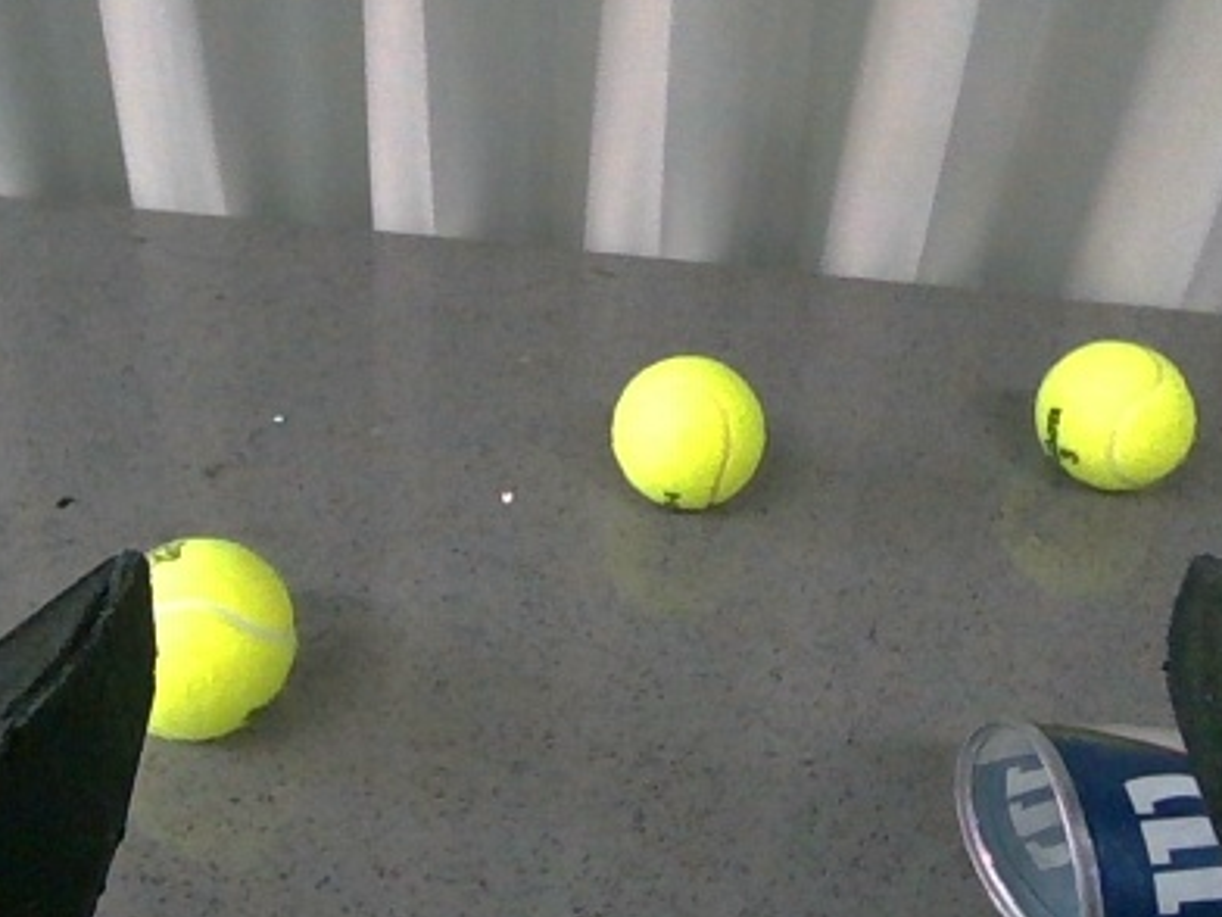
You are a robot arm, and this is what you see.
How broad is the tennis ball at <687, 435>?
(a) 6.4 cm
(b) 3.3 cm
=> a
From where this photo was taken, how far away is the tennis ball at <687, 435>?
(a) 26.5 cm
(b) 13.3 cm
(c) 104.2 cm
(d) 52.5 cm
=> d
